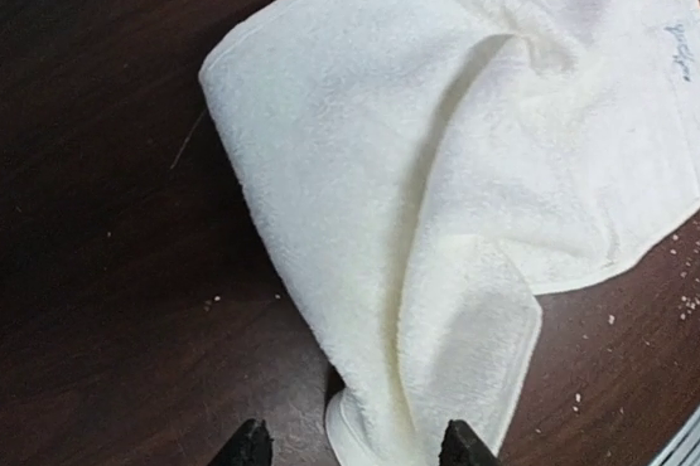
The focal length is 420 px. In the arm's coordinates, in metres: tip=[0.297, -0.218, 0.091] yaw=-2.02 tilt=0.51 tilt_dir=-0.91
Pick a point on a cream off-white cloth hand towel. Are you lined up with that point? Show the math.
Cream off-white cloth hand towel: pixel (478, 112)
Spot straight below the gripper: (306, 353)
Error right in the picture ≈ 0.069 m
Error up in the picture ≈ 0.101 m
Picture right, in the arm's axes = (cos(yaw), sin(yaw)) = (cos(-2.02), sin(-2.02)) = (-0.434, -0.901)
Picture up, in the arm's axes = (-sin(yaw), cos(yaw)) = (0.901, -0.434)
Move = error right · picture right + error up · picture up = 0.069 · (-0.434, -0.901) + 0.101 · (0.901, -0.434) = (0.061, -0.106) m
Goal = tip + move = (0.297, -0.218) + (0.061, -0.106) = (0.358, -0.324) m
Length of the move = √(0.061² + (-0.106)²) = 0.122 m
Lined up (within 0.02 m)? 0.122 ≥ 0.02, so no
